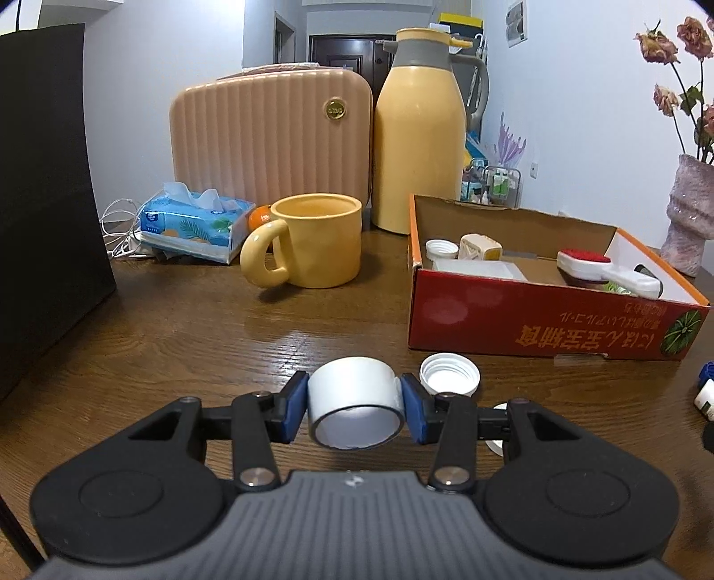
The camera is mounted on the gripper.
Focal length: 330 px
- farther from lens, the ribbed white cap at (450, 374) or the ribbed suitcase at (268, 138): the ribbed suitcase
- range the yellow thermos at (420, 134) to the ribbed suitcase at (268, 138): 20.5 cm
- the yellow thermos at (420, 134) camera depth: 40.3 cm
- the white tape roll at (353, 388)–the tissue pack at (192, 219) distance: 31.9 cm
